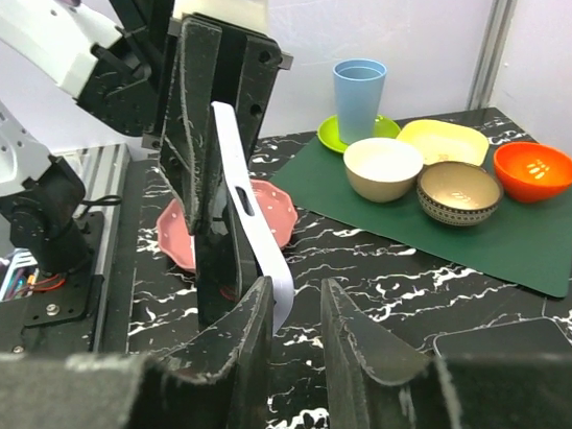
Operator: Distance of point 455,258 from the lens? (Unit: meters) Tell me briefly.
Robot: The camera is separated from point 455,258 by 0.528 meters.
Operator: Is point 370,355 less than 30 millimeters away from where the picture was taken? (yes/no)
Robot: No.
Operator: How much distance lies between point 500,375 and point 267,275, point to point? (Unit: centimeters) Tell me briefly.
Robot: A straight line from point 500,375 to point 267,275 would be 12.2 centimeters long.
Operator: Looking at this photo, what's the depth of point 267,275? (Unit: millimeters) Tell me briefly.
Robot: Point 267,275 has a depth from the camera of 151 millimeters.
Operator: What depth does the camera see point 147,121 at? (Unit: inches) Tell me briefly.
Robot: Point 147,121 has a depth from the camera of 13.9 inches.
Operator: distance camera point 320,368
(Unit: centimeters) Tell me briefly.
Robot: Point 320,368 lies at roughly 42.4 centimeters from the camera.
